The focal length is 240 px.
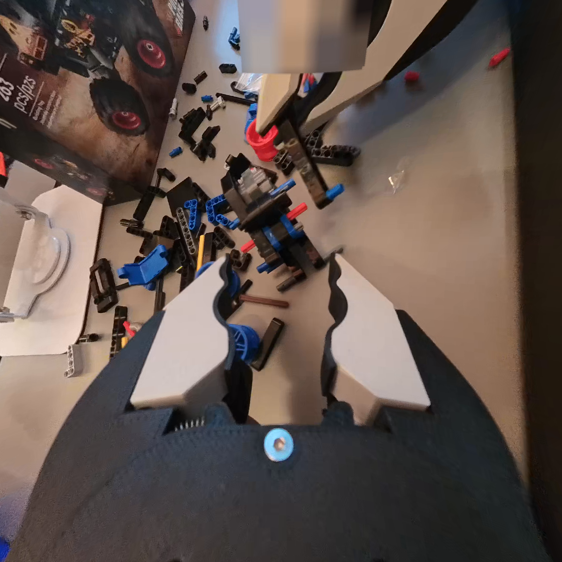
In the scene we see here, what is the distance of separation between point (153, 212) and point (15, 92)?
0.383ft

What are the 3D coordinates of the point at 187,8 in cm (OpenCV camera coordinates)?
(-11.6, -33.9, 29.4)

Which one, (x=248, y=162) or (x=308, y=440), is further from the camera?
(x=248, y=162)

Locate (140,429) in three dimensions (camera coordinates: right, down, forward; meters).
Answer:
(-0.033, 0.035, 0.055)

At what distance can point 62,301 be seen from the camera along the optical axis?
270 millimetres

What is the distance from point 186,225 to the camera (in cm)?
22.2

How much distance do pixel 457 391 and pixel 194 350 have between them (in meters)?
0.076

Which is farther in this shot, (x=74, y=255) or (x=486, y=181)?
(x=74, y=255)

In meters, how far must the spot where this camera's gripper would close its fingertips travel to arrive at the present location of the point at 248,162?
0.117

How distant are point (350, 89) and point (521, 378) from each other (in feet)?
0.566

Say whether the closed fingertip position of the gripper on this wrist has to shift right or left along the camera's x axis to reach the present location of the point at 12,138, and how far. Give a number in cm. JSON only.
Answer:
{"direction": "left", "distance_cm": 21.2}

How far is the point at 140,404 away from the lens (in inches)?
2.38

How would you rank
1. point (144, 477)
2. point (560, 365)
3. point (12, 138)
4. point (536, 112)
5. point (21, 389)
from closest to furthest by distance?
1. point (144, 477)
2. point (560, 365)
3. point (536, 112)
4. point (12, 138)
5. point (21, 389)

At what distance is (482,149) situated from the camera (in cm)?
15.2

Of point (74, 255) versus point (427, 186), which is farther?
point (74, 255)

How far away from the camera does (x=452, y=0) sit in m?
0.108

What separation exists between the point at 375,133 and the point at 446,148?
5.1 cm

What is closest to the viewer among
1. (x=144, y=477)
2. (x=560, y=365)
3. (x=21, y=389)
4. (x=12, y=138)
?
(x=144, y=477)

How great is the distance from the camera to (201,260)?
8.25 inches

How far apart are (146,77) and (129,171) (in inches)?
4.11

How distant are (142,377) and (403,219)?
16.9cm

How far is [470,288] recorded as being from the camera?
0.138m

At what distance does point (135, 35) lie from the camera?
0.773 feet

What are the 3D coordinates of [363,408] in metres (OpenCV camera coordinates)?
(0.023, 0.035, 0.064)

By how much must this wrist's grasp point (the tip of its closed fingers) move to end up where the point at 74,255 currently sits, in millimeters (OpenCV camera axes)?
(-247, -15, 130)

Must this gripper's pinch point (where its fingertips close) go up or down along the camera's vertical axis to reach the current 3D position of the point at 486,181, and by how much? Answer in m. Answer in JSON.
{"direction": "up", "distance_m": 0.047}

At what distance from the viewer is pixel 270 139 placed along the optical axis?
0.192 meters
